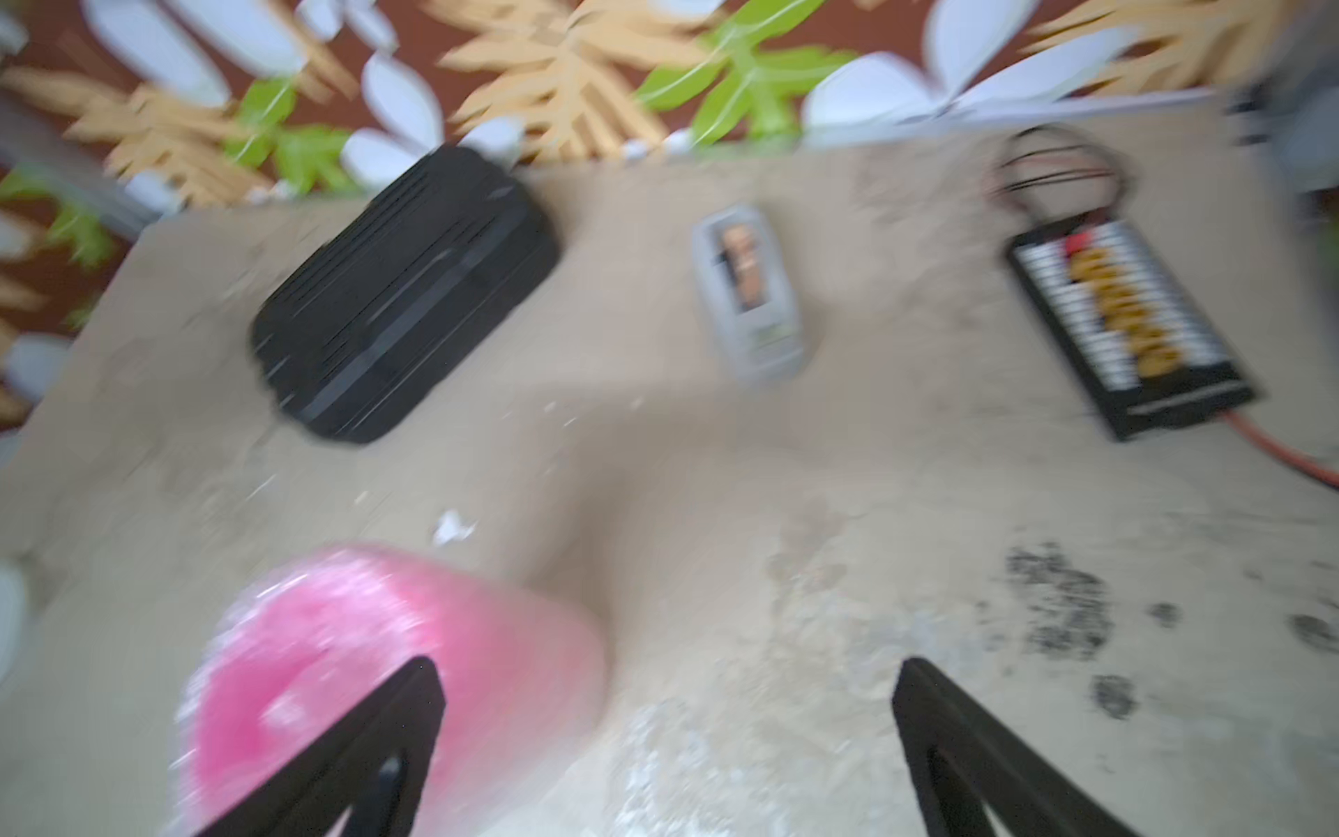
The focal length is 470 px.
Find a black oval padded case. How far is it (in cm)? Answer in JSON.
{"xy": [405, 290], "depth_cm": 35.6}
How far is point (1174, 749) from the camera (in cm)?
22.5
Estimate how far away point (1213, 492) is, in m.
0.26
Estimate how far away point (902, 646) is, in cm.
26.4
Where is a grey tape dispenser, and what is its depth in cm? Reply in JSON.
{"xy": [750, 304], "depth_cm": 32.1}
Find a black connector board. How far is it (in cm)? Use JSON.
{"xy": [1130, 326], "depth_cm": 27.9}
